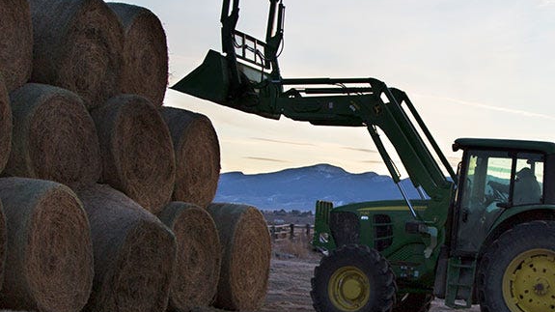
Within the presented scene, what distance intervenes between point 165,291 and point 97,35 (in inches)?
124

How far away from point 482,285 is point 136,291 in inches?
152

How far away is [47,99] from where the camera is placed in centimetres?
1075

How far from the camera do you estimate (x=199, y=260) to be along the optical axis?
13033 millimetres

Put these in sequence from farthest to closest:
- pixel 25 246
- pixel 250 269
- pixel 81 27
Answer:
pixel 250 269, pixel 81 27, pixel 25 246

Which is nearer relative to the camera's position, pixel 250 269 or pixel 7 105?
pixel 7 105

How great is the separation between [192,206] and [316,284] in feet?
6.23

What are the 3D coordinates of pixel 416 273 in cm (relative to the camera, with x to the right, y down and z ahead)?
(169, 143, 1216)

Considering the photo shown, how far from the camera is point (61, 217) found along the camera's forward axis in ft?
33.3

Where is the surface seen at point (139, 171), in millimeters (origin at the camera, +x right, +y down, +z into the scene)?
(-1662, 186, 12126)

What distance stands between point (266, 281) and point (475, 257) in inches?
162

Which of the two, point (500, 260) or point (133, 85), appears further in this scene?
point (133, 85)

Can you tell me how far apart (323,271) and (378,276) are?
79 centimetres

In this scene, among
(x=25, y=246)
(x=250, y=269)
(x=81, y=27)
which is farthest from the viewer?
(x=250, y=269)

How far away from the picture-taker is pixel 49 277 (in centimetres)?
1002

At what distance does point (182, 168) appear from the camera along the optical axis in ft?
43.2

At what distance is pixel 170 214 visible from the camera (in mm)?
12545

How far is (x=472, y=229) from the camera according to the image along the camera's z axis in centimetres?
1139

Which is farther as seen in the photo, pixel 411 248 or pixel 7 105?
pixel 411 248

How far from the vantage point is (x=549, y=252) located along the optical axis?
34.6ft

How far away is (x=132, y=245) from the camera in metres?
11.0

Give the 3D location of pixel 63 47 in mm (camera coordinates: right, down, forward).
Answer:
(-2435, -1228, 11475)

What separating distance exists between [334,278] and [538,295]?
2.56 metres
